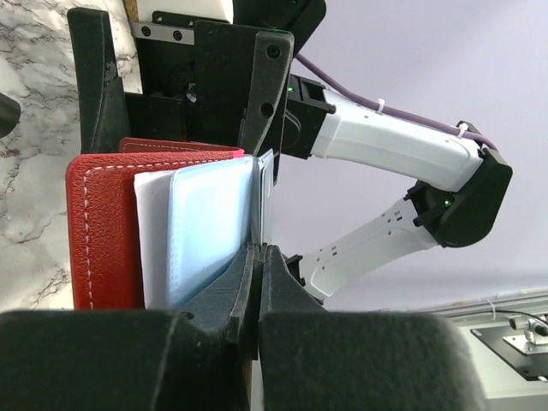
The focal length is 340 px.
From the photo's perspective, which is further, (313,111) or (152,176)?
(313,111)

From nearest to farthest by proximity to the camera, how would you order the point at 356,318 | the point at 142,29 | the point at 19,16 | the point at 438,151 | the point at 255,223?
the point at 356,318, the point at 255,223, the point at 142,29, the point at 19,16, the point at 438,151

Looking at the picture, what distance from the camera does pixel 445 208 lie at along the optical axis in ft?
1.253

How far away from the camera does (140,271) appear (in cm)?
9.6

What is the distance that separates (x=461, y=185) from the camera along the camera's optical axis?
1.187 feet

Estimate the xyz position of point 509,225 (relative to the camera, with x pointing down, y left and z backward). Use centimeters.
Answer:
(3.7, -53.6, -76.7)

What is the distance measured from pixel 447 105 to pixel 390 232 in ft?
1.446

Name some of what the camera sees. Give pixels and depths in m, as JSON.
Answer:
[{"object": "cards", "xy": [210, 227], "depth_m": 0.107}, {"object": "red holder", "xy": [103, 231], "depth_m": 0.090}]

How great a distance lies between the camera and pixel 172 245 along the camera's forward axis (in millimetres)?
92

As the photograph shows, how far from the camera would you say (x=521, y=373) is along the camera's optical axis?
0.709 m

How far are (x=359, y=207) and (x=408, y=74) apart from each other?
1.035 feet

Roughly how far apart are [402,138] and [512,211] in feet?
1.960

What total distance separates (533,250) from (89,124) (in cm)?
93.0

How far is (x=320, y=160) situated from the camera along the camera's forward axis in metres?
0.797

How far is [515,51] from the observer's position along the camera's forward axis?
0.674 m

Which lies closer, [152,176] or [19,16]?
[152,176]

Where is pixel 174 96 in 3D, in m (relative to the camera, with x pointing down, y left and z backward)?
(-0.080, 0.072, -0.235)

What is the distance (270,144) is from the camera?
0.227 m
